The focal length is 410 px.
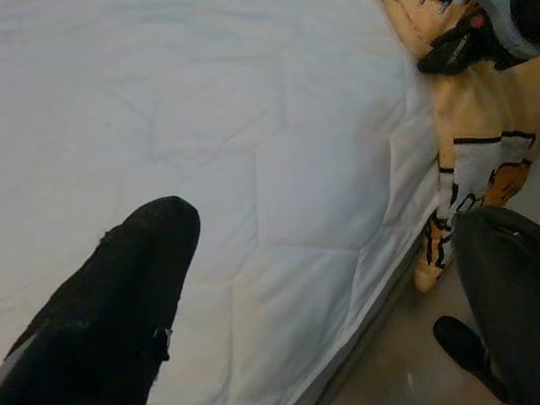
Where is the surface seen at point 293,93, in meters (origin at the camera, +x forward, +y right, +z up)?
(0.370, 0.022, 0.101)

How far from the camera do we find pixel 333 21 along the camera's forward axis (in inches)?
15.69

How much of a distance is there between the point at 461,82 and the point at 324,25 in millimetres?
146

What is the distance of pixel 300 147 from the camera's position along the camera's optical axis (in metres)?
0.349

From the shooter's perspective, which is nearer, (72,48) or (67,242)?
(67,242)

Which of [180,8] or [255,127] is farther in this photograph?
[180,8]

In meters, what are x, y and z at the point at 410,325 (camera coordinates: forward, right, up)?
(0.863, 0.303, -0.264)

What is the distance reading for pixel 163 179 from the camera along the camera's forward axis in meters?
0.348

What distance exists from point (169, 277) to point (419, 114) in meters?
0.345

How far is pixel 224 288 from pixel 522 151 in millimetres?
404

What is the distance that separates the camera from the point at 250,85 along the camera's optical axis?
0.380m

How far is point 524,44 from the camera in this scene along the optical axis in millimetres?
279

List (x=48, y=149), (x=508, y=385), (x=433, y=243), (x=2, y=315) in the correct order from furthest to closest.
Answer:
1. (x=433, y=243)
2. (x=48, y=149)
3. (x=2, y=315)
4. (x=508, y=385)

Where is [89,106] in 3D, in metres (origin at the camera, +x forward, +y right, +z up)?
(0.398, -0.176, 0.094)

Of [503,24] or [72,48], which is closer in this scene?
[503,24]

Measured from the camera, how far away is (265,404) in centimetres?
32.2

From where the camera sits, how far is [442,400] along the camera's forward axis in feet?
2.678

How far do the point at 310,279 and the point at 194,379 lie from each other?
0.368 feet

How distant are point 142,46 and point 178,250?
39.9 cm

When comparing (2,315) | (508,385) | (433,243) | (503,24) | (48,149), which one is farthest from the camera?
(433,243)

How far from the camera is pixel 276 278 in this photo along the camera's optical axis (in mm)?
317

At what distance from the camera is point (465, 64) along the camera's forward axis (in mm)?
325

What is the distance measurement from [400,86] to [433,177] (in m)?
0.095
